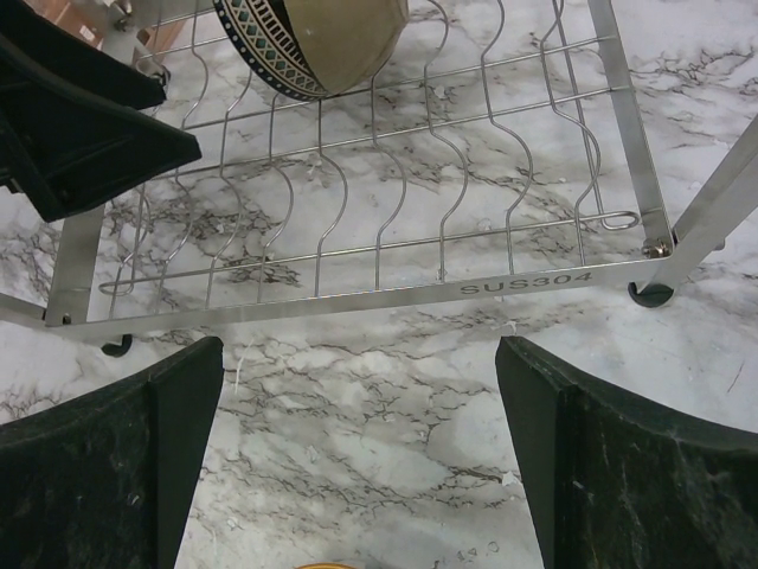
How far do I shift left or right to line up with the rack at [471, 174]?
7 cm right

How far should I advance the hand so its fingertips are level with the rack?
19 cm

